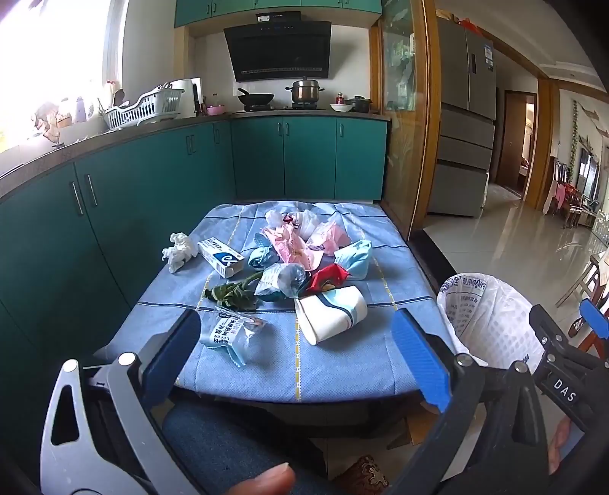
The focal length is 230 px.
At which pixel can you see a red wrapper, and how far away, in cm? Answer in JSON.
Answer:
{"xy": [327, 280], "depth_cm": 34.5}

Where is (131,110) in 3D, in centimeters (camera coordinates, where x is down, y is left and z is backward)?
(-67.0, 81.5, -80.3)

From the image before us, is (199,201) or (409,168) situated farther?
(409,168)

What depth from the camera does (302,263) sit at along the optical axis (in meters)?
0.420

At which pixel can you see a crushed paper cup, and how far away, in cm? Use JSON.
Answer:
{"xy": [330, 315], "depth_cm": 28.5}

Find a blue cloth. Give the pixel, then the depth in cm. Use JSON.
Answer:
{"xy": [334, 369], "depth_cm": 25.6}

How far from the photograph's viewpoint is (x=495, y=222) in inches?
70.19

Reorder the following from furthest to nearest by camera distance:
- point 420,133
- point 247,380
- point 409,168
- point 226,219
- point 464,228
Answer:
1. point 464,228
2. point 409,168
3. point 420,133
4. point 226,219
5. point 247,380

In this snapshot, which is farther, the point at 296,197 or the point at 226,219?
the point at 296,197

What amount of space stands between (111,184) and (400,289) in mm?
831

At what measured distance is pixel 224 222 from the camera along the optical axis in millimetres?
607

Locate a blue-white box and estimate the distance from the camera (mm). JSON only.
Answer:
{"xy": [221, 256], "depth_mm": 425}

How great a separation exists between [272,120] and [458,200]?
1.765 metres

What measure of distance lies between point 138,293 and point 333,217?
0.730 metres

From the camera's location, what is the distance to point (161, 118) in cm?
87.6

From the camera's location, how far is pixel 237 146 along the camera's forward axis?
1.755 metres

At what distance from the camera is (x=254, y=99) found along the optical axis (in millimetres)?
1701

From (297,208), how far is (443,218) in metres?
1.761

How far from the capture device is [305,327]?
0.924 ft

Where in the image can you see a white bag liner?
[490,320]

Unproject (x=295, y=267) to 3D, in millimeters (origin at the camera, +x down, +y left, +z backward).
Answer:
(33, 0, -335)

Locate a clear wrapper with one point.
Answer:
(232, 335)

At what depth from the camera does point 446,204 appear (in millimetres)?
1759
